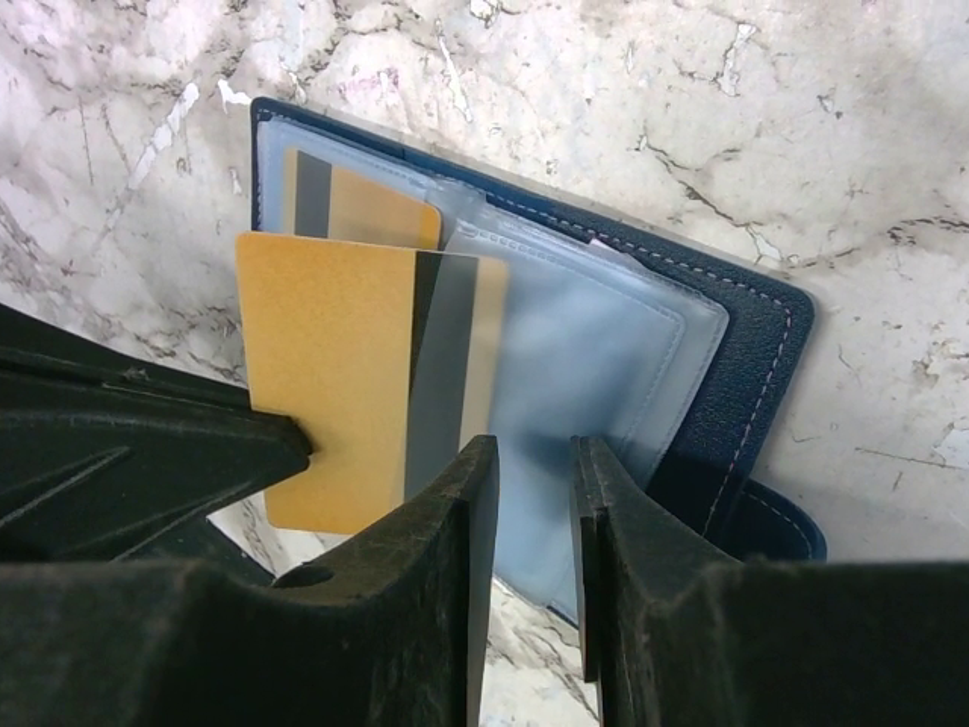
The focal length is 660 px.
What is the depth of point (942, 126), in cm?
10.3
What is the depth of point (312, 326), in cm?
14.2
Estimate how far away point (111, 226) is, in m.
0.256
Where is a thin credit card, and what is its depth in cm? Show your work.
Location: (371, 318)
Edges: (248, 377), (489, 404)
Apparent size = sqrt((489 - 248)**2 + (404 - 377)**2) = 243 px
Real size ~ 5.4 cm
Distance = focal length * real size / apparent size = 660 * 5.4 / 243 = 14.7 cm
